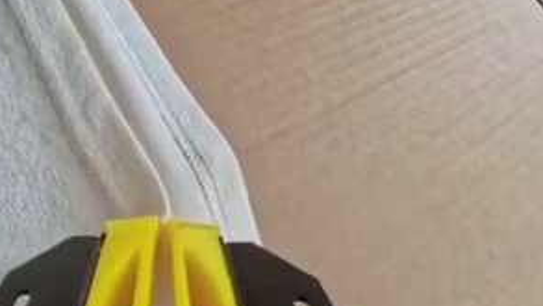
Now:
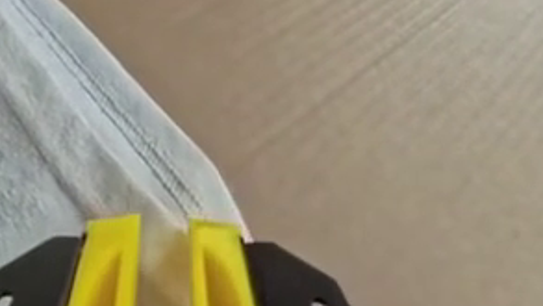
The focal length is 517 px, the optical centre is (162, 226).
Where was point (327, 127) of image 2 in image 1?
[336, 127]
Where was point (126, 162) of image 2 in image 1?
[143, 132]
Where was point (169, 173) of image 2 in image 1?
[189, 142]
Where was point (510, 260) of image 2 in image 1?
[481, 277]
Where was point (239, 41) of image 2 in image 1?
[270, 35]
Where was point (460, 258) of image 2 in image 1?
[436, 267]
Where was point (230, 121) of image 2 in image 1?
[251, 106]
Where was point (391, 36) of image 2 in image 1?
[408, 56]
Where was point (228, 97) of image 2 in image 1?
[252, 84]
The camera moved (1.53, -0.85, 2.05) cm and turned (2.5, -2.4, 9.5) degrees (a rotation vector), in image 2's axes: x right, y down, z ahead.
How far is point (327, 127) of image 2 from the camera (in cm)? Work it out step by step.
Same point in image 1: (336, 127)
Lens distortion: too large to triangulate
Depth by eye ≈ 26.2 cm
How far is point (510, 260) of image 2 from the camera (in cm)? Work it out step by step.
Same point in image 1: (481, 277)
Lens distortion: too large to triangulate
Depth by eye ≈ 23.7 cm
